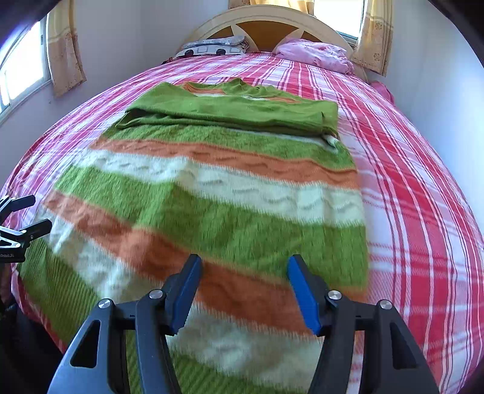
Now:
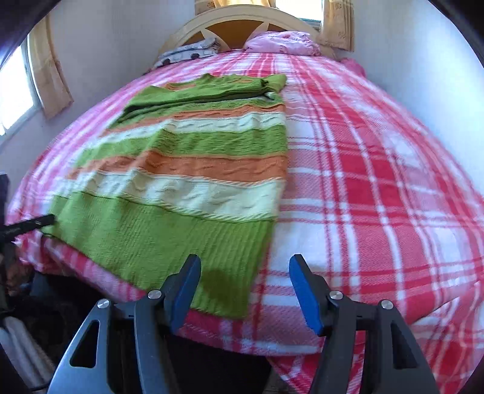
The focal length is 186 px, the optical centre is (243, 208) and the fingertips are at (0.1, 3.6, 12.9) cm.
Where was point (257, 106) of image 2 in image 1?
[323, 167]
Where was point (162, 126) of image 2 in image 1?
[174, 171]
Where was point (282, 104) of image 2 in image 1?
[353, 168]
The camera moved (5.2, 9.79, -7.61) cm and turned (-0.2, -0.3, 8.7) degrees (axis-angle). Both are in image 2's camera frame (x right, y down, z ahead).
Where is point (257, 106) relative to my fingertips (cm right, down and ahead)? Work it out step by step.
Same point in image 1: (323, 167)
Lens distortion: significant, but it mostly cancels in the depth
Without the rotation = (323, 167) rotated by (0.2, 0.3, -8.7) degrees = (317, 154)
Disparity in x = 317 - 257 = 60 px
Pixels from centre = 317 - 243 = 74 px
Depth = (focal length × move right - pixels from centre × move ahead) / disparity = (186 × 5.2 - 74 × (-7.61)) / 60 = (967.2 - (-563.14)) / 60 = 1530.34 / 60 = 25.5 cm
Right of the camera ≈ 2.3 cm
Down from the camera ≈ -15.7 cm
From the fingertips = (right, down, depth) - fingertips = (2.3, -15.7, 25.5) - (0.1, 3.6, 12.9) = (2.2, -19.3, 12.6) cm
Would the fingertips close on that exact spot? no
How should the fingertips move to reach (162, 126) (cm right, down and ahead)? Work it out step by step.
Same point in image 1: (174, 171)
Lens distortion: too large to triangulate
Depth by eye ≈ 24.2 cm
Right of the camera ≈ -12.1 cm
Down from the camera ≈ -12.5 cm
From the fingertips = (right, down, depth) - fingertips = (-12.1, -12.5, 24.2) - (0.1, 3.6, 12.9) = (-12.2, -16.1, 11.3) cm
Would the fingertips close on that exact spot? no
